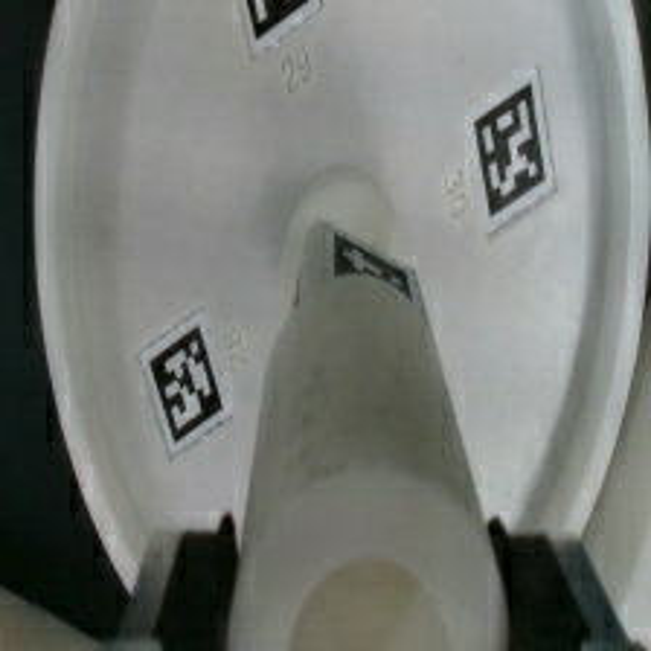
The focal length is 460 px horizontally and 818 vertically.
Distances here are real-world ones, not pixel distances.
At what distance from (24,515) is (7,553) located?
0.01 meters

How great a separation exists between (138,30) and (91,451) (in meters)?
0.08

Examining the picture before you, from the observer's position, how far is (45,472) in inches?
6.71

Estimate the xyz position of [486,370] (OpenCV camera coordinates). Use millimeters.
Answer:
(57, 10, 168)

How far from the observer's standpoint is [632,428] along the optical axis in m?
0.16

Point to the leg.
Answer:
(350,437)

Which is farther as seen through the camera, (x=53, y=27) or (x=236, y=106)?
(x=236, y=106)

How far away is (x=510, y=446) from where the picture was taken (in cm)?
16.8

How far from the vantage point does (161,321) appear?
156 mm

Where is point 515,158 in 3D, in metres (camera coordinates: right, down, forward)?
(0.064, -0.031, 0.159)

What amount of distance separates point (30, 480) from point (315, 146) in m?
0.13

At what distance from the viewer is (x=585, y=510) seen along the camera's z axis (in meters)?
0.16

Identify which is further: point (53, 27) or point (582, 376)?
point (582, 376)

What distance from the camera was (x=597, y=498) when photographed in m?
0.16

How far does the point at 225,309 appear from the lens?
157mm

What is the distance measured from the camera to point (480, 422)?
0.17 metres

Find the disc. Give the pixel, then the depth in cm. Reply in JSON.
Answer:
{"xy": [175, 175], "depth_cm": 15.2}
